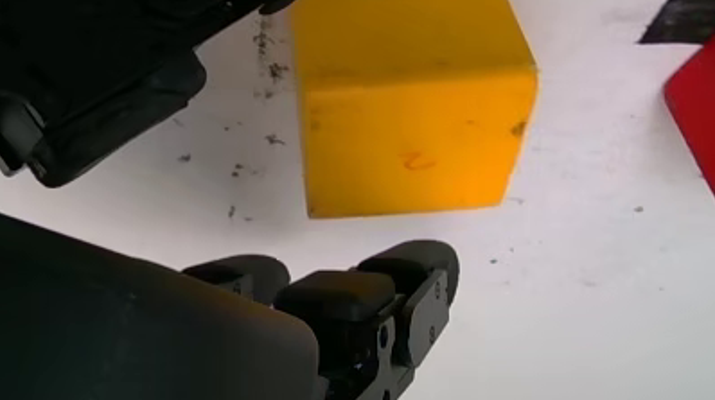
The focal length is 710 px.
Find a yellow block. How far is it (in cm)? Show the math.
Position in the image: (415, 85)
Opposite edges: (297, 91), (537, 74)
Size in pixels = sqrt((537 - 297)^2 + (91 - 74)^2) = 241 px
Real size: about 5.0 cm
Depth = focal length * real size / size in pixels = 710 * 5.0 / 241 = 14.7 cm
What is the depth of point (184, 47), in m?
0.089
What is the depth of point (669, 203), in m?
0.258
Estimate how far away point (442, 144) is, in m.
0.161
